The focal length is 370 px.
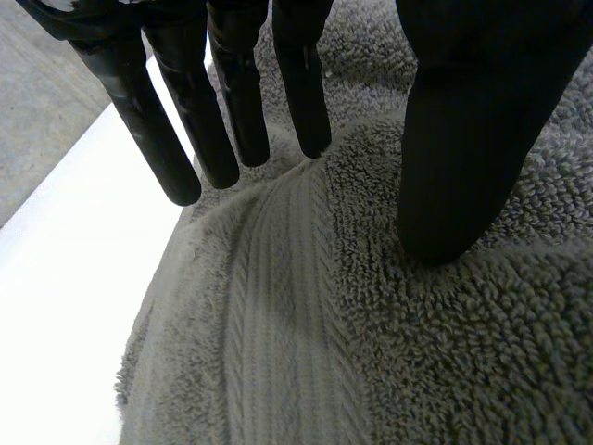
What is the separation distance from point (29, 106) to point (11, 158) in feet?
0.265

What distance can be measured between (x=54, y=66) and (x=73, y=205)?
0.895 ft

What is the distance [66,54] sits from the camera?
53.8 cm

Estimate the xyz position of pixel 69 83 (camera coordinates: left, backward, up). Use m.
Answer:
(0.348, -0.549, 0.216)

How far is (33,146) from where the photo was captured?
1.762ft

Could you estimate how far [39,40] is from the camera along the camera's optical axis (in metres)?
0.514

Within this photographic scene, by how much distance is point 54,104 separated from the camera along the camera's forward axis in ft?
1.779

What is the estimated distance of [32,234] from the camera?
16.71 inches

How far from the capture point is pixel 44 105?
21.02 inches

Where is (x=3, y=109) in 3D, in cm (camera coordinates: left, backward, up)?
(41.1, -50.4, 16.2)

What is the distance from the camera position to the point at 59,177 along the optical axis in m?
0.504

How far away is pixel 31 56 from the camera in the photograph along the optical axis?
51.3 cm

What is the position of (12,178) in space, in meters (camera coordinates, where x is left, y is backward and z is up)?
(0.418, -0.528, 0.069)

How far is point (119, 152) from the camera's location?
41.6 cm
